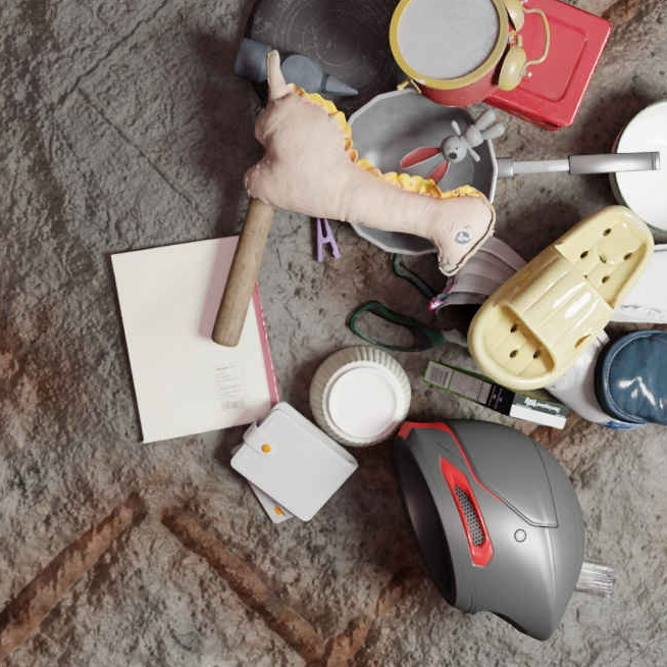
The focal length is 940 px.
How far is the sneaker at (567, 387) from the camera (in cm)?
102.0
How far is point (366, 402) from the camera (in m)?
1.002
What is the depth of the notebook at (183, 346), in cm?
102.8
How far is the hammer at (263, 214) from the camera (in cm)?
100.1
